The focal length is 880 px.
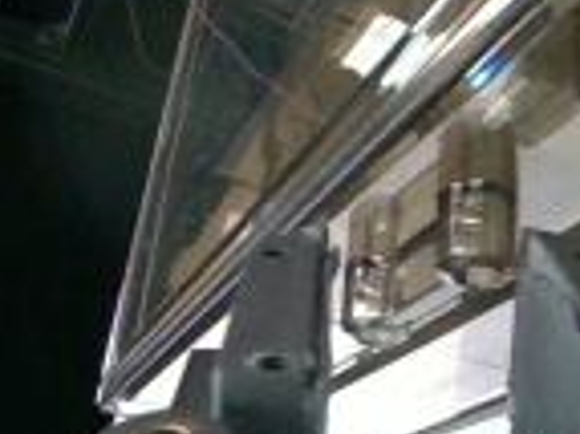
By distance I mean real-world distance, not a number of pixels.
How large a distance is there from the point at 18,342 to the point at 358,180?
51.39 inches

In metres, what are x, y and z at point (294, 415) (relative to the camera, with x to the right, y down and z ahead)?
(0.000, 0.017, 0.075)

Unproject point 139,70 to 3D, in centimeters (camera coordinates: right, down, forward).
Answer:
(-23.3, -22.9, 140.5)

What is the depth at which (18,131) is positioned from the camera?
4.683ft

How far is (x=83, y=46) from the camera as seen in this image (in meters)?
1.373

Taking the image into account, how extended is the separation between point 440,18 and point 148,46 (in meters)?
1.343

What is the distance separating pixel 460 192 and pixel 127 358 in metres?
0.124

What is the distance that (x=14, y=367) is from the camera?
4.272ft

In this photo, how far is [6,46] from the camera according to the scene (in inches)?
53.30

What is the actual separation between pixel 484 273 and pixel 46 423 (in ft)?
4.236

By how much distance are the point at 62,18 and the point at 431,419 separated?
1.299m

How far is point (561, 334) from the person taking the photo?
3.30 inches

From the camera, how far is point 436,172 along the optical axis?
0.090 metres

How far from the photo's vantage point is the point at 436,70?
9.1 centimetres

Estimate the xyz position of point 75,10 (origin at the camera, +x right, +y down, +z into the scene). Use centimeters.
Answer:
(-31.3, -30.3, 131.9)

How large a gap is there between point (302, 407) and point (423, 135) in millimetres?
40

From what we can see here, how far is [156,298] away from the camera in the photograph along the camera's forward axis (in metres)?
0.209

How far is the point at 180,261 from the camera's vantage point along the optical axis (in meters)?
0.212
